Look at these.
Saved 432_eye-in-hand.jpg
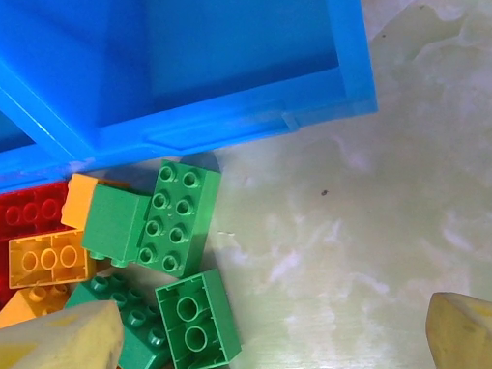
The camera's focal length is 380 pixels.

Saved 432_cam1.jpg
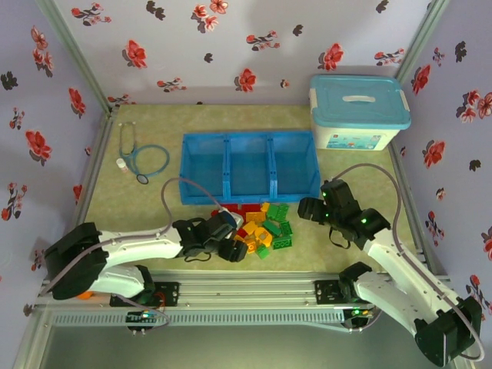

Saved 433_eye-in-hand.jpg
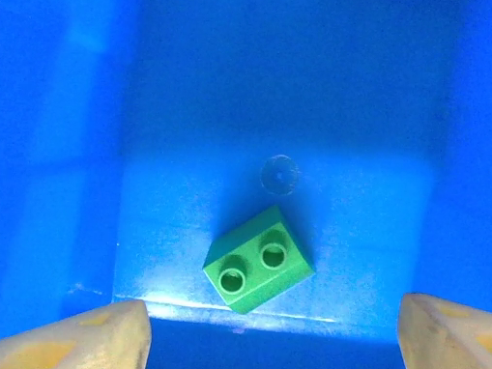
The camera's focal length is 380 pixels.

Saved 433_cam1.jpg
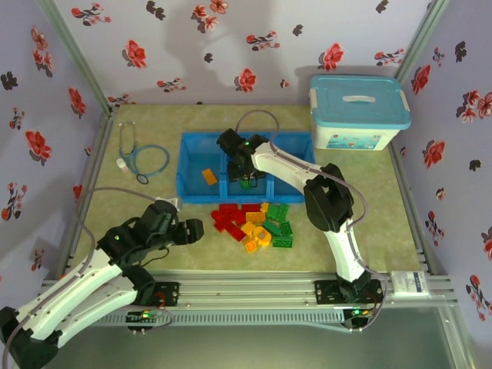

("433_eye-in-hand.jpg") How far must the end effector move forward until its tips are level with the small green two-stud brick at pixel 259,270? Close to 3.2 cm.
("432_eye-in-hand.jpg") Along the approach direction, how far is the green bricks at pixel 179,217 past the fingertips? It's 11.4 cm.
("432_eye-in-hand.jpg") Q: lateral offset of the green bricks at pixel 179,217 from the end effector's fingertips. About 5.2 cm to the left, I think.
